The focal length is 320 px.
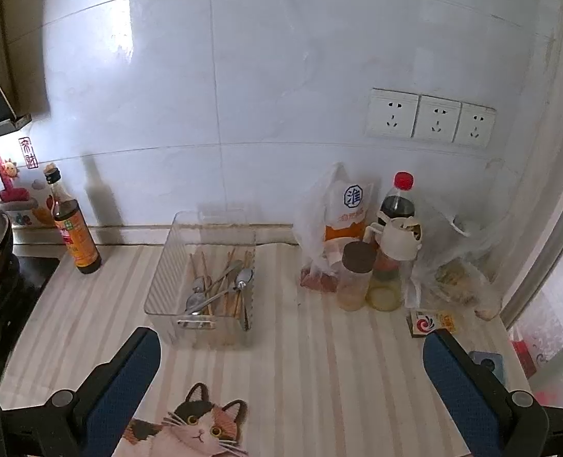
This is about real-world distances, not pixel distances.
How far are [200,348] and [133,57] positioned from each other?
50.3cm

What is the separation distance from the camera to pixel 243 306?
1.800ft

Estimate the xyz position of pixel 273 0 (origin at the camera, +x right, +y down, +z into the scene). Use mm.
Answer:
(-16, -352, 398)

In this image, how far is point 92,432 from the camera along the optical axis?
61mm

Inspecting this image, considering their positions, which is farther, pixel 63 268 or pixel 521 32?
pixel 63 268

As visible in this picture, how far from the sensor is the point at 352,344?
496mm

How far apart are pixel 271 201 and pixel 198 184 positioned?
0.15m

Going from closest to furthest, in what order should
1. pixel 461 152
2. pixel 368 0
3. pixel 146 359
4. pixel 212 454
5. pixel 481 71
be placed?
pixel 146 359
pixel 212 454
pixel 368 0
pixel 481 71
pixel 461 152

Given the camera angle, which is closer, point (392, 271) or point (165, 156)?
point (392, 271)

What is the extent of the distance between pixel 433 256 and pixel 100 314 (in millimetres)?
651

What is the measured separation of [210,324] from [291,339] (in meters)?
0.15

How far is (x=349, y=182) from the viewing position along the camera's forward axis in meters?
0.54

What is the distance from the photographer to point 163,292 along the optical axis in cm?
49.7

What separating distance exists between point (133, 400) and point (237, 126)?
0.51m

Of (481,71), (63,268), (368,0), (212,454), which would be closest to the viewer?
(212,454)

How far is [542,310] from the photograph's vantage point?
0.48 m

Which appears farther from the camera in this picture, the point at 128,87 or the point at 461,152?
the point at 461,152

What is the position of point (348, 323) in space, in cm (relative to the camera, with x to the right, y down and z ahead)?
(11.6, 16.6, 52.9)

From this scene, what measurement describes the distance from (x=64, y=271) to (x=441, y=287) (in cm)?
80.9

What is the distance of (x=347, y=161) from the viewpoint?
577 mm

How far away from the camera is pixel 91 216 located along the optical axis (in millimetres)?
654

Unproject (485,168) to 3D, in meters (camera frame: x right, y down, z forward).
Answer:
(0.432, -0.132, 0.570)

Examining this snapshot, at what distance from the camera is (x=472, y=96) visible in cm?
47.6
